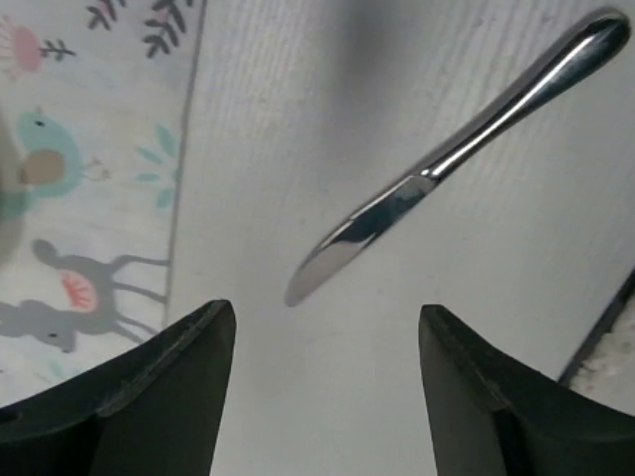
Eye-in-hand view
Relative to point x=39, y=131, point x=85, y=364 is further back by 7 cm.
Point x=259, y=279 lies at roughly 27 cm from the camera.
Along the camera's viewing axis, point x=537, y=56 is 21 cm out.
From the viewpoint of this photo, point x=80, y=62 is 23 cm away.
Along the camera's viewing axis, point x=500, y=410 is 7 cm out.
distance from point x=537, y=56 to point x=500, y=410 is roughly 17 cm
